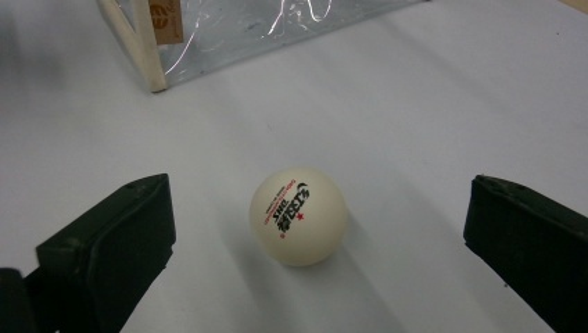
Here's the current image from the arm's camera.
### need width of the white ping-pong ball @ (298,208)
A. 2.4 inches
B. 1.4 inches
B.

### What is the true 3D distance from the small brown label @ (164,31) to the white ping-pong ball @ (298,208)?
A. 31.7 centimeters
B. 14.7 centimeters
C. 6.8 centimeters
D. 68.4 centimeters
B.

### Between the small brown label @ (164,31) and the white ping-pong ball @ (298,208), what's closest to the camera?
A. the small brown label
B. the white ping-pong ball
B.

